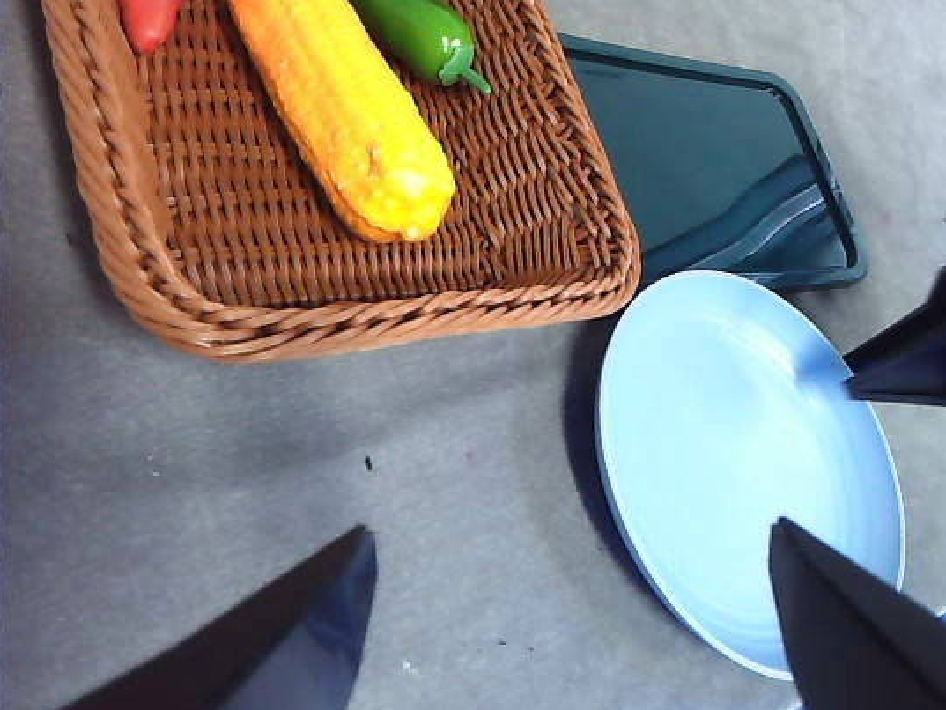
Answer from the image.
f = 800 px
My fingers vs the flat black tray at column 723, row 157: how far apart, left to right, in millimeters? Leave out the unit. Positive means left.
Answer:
-93
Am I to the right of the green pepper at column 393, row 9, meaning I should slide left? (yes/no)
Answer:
yes
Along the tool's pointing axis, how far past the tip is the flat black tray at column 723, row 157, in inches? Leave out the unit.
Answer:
16.5
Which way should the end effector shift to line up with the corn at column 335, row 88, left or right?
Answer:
left
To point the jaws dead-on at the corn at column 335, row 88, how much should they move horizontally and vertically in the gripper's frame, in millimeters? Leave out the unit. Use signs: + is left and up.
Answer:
[88, 58]
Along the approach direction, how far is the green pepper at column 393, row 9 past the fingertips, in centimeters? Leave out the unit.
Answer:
27.2
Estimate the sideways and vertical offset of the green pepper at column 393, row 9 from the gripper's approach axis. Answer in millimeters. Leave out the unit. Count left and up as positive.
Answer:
[79, 88]
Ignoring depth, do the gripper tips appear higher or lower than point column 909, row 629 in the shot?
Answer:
higher
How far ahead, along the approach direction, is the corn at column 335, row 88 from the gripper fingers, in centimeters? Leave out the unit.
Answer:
20.2
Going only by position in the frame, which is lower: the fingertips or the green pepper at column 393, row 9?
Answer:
the fingertips
